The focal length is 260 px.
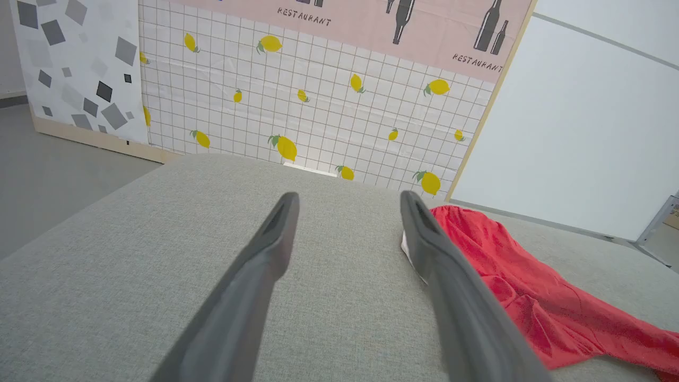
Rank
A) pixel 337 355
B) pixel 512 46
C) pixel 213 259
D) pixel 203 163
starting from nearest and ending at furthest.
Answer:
pixel 337 355 < pixel 213 259 < pixel 203 163 < pixel 512 46

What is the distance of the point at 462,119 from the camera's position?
0.949 metres

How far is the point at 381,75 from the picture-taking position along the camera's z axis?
91.3 centimetres

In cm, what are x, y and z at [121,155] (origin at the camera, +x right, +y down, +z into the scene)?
(-95.2, -11.4, 112.9)

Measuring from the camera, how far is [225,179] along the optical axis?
434 millimetres

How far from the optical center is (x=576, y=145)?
1117 mm

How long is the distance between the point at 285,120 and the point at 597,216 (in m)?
1.576

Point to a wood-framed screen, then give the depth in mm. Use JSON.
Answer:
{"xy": [318, 106], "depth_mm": 973}

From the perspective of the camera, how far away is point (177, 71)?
0.955m

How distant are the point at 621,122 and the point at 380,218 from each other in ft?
4.436

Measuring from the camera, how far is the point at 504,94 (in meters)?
1.056

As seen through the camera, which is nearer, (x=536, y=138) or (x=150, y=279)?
(x=150, y=279)

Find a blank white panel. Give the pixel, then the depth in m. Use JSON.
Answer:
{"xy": [584, 122], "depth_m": 1.073}

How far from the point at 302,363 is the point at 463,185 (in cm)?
121.4

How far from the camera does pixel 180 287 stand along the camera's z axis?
0.240 m

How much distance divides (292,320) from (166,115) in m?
1.097

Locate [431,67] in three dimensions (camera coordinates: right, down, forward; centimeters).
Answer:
(32.0, -38.9, 88.7)

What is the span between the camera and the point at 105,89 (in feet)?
3.283

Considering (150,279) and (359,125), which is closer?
(150,279)
